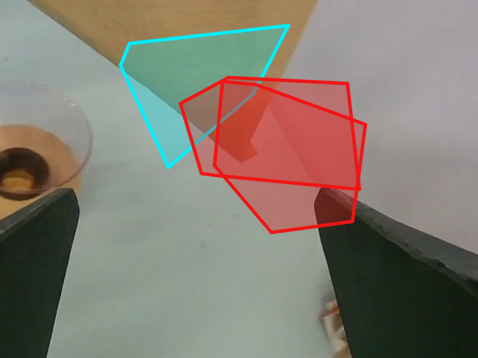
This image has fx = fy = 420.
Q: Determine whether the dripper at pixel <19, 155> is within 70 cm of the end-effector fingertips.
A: yes
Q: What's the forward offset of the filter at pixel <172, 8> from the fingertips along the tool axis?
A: 4 cm
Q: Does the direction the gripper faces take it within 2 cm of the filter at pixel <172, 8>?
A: no
